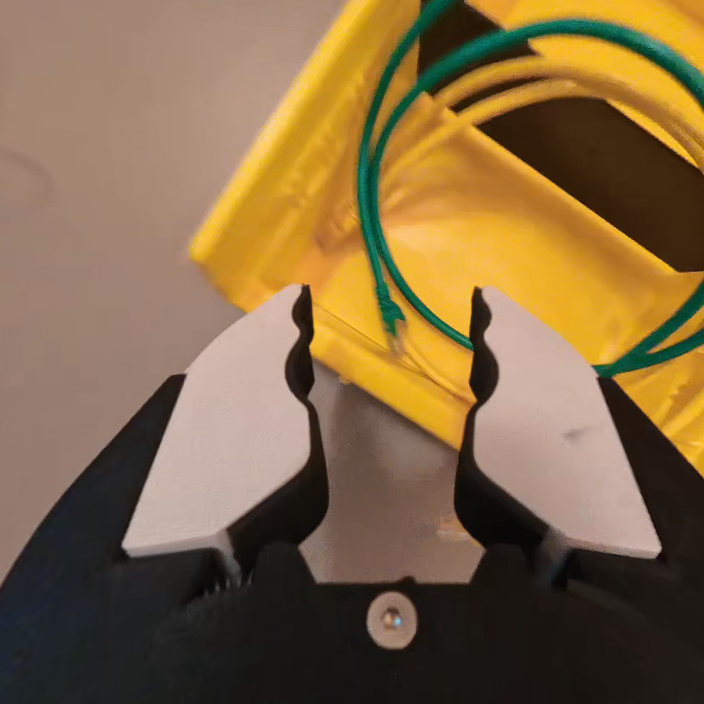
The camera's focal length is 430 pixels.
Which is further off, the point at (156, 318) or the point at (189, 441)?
point at (156, 318)
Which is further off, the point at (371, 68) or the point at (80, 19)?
point at (80, 19)
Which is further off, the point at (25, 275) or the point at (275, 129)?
point at (25, 275)
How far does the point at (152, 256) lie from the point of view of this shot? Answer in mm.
251
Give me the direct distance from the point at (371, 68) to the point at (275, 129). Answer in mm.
58
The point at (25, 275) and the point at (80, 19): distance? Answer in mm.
144
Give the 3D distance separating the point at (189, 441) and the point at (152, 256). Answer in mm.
201
